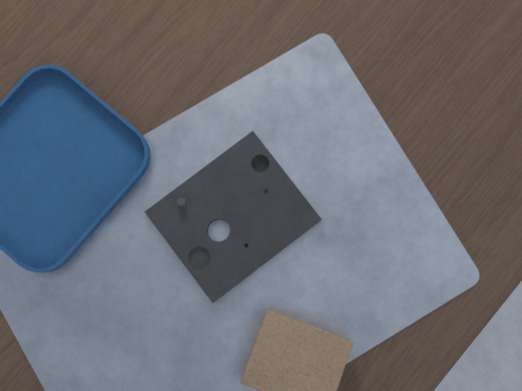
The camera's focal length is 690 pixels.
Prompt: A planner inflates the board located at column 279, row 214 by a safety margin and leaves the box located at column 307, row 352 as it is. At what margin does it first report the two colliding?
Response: 4.6 centimeters

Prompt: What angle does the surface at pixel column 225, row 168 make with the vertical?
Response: 90 degrees

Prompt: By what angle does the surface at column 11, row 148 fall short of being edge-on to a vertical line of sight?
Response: 90 degrees

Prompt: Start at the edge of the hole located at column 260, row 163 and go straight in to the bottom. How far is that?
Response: 1.0 centimeters

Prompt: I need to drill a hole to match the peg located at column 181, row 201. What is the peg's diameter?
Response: 1.0 centimeters

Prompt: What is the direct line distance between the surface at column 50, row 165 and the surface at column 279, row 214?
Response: 30.0 centimeters

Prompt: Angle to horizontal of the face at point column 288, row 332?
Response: 0 degrees

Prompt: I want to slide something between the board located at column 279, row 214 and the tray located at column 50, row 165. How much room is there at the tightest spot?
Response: 3.4 centimeters

